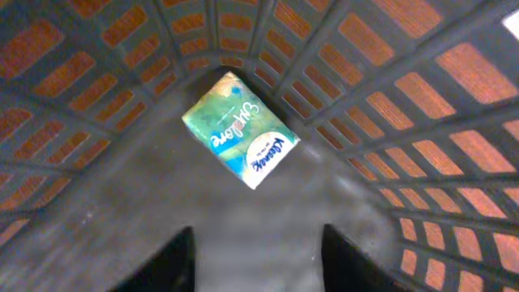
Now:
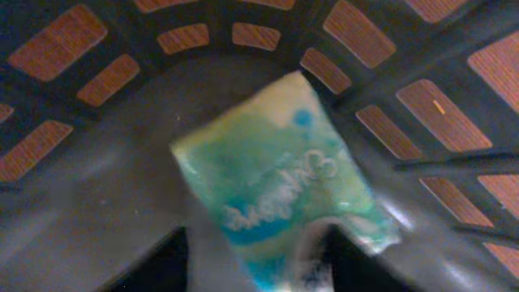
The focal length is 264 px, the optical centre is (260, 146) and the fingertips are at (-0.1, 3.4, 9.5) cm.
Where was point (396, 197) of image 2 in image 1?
[308, 140]
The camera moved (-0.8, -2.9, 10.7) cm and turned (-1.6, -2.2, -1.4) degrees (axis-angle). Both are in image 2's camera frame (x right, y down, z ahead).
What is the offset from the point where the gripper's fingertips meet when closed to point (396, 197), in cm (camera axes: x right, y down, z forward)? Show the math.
Match in image 1: (308, 140)
Lens distortion: small
With the camera's turn undone = (308, 140) rotated by (1.6, 2.2, 1.4) degrees = (319, 134)
Shift in x = 319 - 396 = -77 px
Pixels from centre = 319 - 260 = 59 px
Depth = (focal length * move right - pixels from centre * move ahead) / shift = (264 * (-0.8) - 59 * 10.7) / (-77) = (-211.2 - 631.3) / (-77) = -842.5 / (-77) = 10.9 cm
Right of the camera = (x - centre x) * depth / focal length = (396 - 260) * 10.9 / 264 = 5.6 cm
Down from the camera = (y - centre y) * depth / focal length = (197 - 146) * 10.9 / 264 = 2.1 cm
From the fingertips = (right, down, depth) - fingertips = (5.6, 2.1, 10.9) - (-0.1, 3.4, 9.5) = (5.7, -1.3, 1.4) cm
Between the fingers? no
